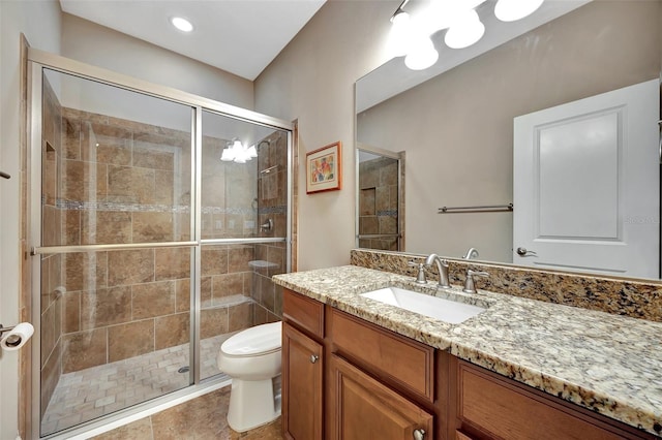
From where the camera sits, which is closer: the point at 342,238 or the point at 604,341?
the point at 604,341

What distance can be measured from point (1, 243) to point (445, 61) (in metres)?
2.09

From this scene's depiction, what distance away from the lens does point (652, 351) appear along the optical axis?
57cm

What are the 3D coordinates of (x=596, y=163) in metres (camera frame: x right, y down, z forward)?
(0.87, -0.19, 0.85)

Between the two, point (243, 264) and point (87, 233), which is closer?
point (87, 233)

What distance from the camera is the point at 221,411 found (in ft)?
5.37

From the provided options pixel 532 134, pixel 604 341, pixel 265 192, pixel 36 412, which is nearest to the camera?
pixel 604 341

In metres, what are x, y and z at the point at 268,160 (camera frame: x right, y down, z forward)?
(-0.58, -0.55, 2.39)

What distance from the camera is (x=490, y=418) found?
566 millimetres

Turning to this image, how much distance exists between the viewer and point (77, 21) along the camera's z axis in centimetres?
199

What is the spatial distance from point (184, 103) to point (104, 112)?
0.59 metres

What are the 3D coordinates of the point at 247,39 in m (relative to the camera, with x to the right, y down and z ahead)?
(-0.71, -1.54, 2.21)

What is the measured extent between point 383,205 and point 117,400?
7.05 ft

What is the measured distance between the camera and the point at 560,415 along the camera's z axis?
48cm

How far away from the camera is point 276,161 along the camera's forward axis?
2.37m

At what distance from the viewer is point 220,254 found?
7.58 feet

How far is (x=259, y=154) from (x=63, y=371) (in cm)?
210

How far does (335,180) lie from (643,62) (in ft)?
4.48

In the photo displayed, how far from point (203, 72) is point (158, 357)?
8.68 feet

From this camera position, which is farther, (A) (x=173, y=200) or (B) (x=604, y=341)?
(A) (x=173, y=200)

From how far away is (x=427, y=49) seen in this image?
1.30 m

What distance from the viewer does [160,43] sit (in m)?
2.28

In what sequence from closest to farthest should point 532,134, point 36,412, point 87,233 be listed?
point 532,134 → point 36,412 → point 87,233
